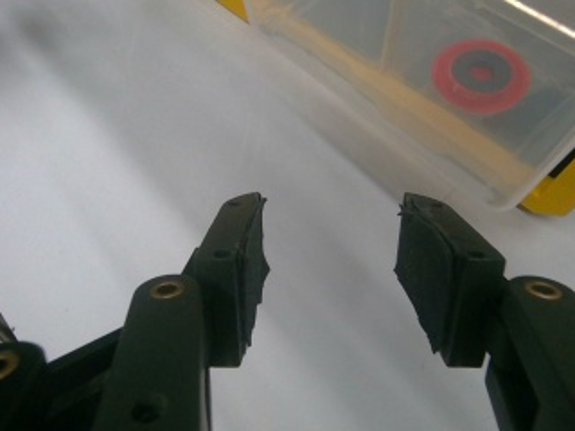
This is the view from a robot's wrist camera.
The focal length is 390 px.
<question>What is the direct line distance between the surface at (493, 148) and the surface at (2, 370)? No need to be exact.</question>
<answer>It's about 0.23 meters.</answer>
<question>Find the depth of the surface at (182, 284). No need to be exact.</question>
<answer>I'd estimate 0.07 meters.</answer>
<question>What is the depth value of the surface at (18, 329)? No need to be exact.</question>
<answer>0.23 meters from the camera.</answer>
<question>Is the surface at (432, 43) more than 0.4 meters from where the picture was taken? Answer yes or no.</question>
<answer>No</answer>
